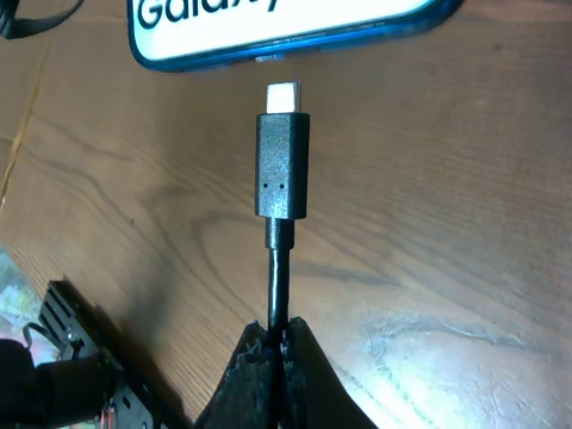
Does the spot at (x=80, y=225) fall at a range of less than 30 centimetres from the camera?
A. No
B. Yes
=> A.
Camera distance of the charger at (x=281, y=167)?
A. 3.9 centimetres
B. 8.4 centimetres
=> B.
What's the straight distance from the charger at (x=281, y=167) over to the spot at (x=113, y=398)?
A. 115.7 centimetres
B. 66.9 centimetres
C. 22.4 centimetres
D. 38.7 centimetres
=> D.
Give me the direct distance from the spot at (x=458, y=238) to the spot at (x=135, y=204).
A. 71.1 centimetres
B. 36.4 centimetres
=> B.
